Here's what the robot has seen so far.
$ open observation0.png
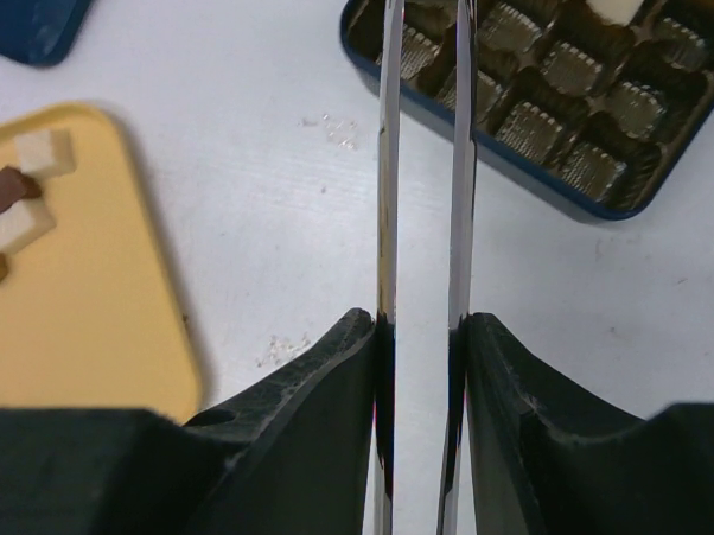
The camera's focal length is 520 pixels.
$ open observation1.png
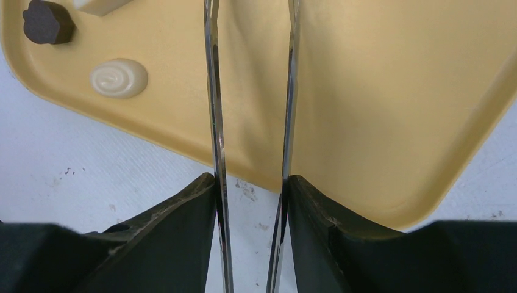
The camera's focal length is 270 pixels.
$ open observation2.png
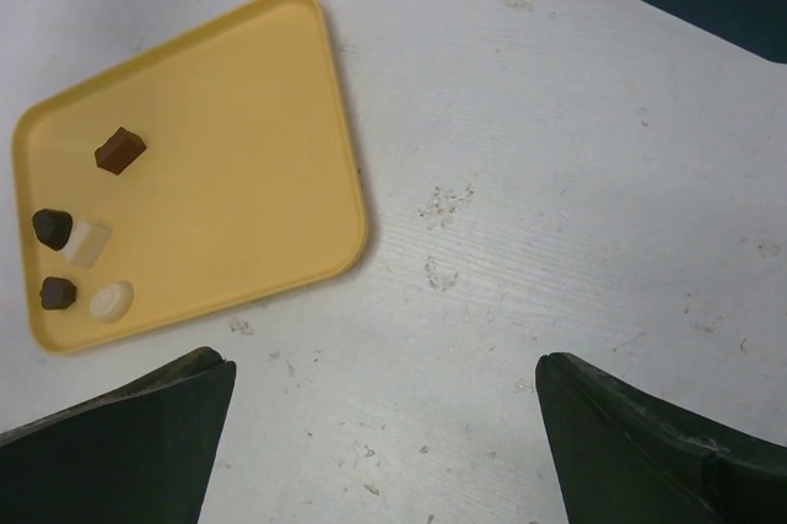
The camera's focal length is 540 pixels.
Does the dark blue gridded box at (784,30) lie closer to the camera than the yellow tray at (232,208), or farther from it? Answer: closer
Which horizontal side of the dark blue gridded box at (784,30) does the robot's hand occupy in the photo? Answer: left
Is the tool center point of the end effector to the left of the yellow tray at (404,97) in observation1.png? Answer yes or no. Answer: Yes
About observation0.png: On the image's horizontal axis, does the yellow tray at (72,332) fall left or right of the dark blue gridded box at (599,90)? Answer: left
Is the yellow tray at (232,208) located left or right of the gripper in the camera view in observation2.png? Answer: left
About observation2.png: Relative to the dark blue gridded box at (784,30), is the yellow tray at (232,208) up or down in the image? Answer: down
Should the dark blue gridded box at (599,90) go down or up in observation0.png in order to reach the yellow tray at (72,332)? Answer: down
